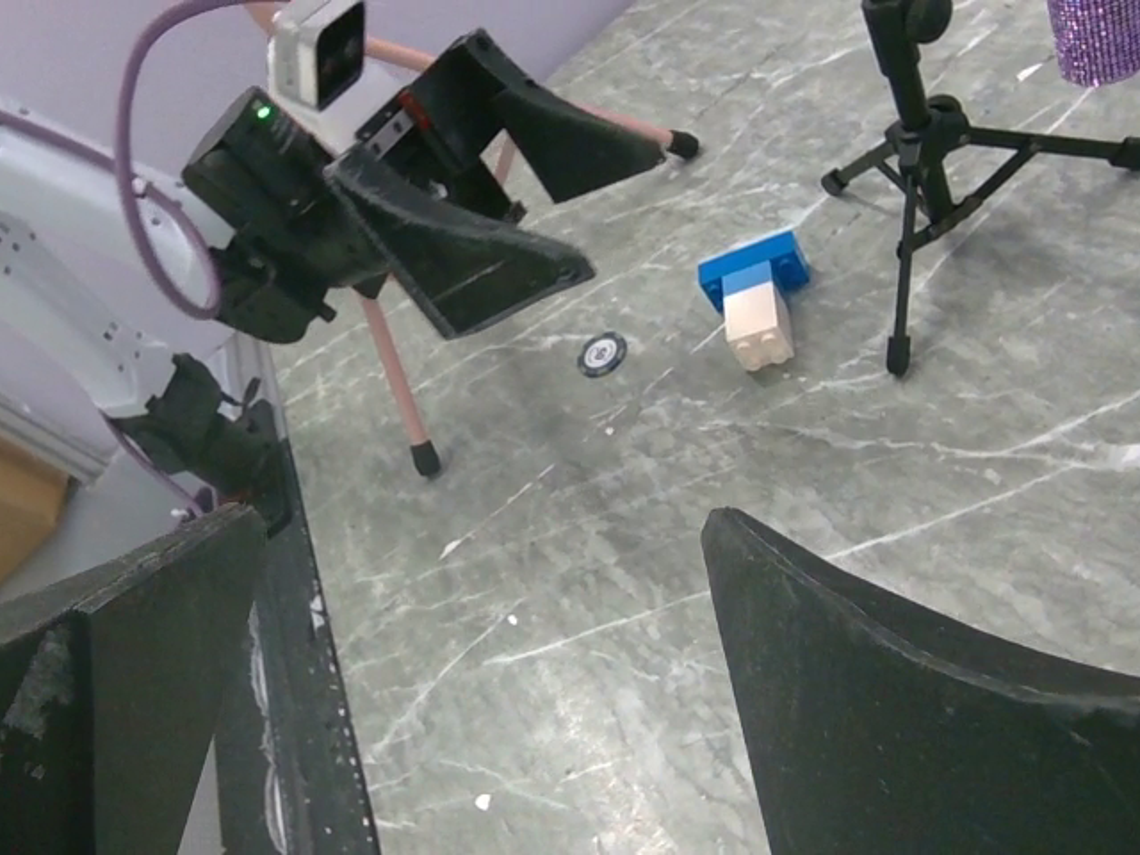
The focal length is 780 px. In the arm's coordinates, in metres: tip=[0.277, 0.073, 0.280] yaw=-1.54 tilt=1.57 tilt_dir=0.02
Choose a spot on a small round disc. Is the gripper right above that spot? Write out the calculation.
Small round disc: at (602, 355)
Where the gripper would land: (852, 823)
Gap right in the picture: about -0.089 m
Gap up in the picture: about 0.331 m
Picture right, in the arm's axes = (cos(yaw), sin(yaw)) = (cos(-1.54), sin(-1.54)) = (0.031, -1.000)
Picture up, in the arm's axes = (-sin(yaw), cos(yaw)) = (1.000, 0.031)
Move = gap right * picture right + gap up * picture up = -0.089 * (0.031, -1.000) + 0.331 * (1.000, 0.031) = (0.328, 0.099) m
Target = tip + move = (0.277, 0.073) + (0.328, 0.099) = (0.605, 0.172) m
Length of the move = sqrt(0.328^2 + 0.099^2) = 0.343 m
Lined up (within 0.02 m)? 0.343 >= 0.02, so no
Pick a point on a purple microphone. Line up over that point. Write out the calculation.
Purple microphone: at (1096, 63)
Where the gripper would land: (852, 823)
Gap right in the picture: about 0.202 m
Gap up in the picture: about 0.243 m
Picture right, in the arm's axes = (cos(yaw), sin(yaw)) = (cos(-1.54), sin(-1.54)) = (0.031, -1.000)
Picture up, in the arm's axes = (-sin(yaw), cos(yaw)) = (1.000, 0.031)
Move = gap right * picture right + gap up * picture up = 0.202 * (0.031, -1.000) + 0.243 * (1.000, 0.031) = (0.249, -0.194) m
Target = tip + move = (0.277, 0.073) + (0.249, -0.194) = (0.526, -0.121) m
Length of the move = sqrt(0.249^2 + (-0.194)^2) = 0.316 m
Lined up before moving (within 0.02 m)? 0.316 >= 0.02, so no
